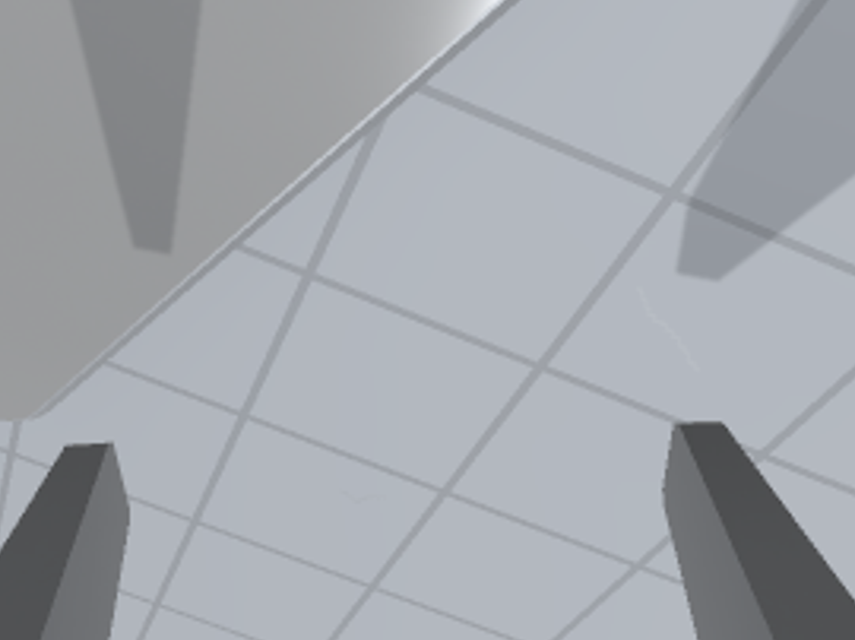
After going 0.017 meters forward, am I still short of pixel [128, 413]? Write 1 for yes and 0 for no.
=> 1
Quick one: lateral offset from the jaws to pixel [128, 413]? Use meters. Number only. Positive means right.
=> -0.040
